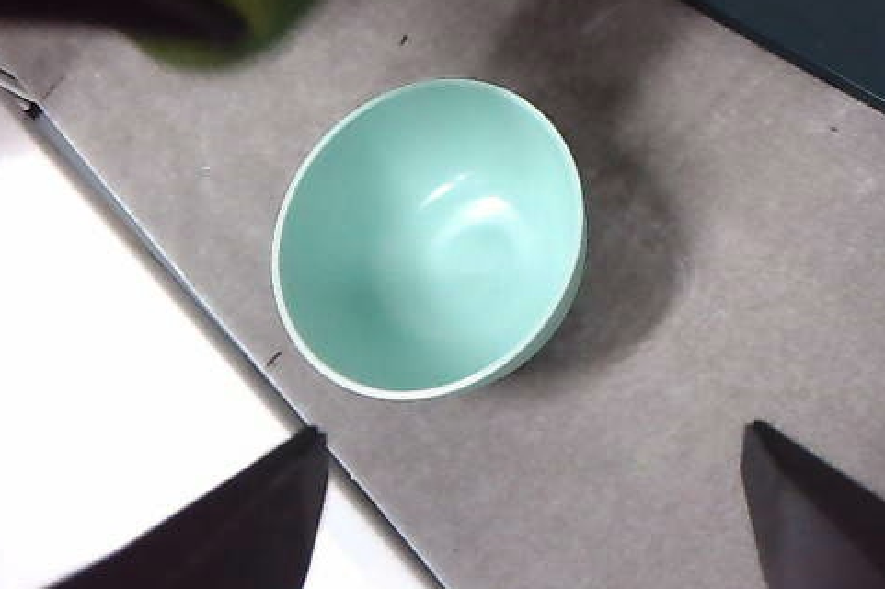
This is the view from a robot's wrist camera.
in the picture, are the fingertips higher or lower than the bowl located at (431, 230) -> In the picture, the fingertips appear lower than the bowl located at (431, 230).
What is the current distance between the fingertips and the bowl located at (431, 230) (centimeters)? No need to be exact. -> My estimate: 24 centimeters.
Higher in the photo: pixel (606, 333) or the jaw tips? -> In the photo, pixel (606, 333) appears higher than the jaw tips.
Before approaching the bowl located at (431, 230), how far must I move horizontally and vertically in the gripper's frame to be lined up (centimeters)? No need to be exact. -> Go 4 centimeters to the left and 5 centimeters down.
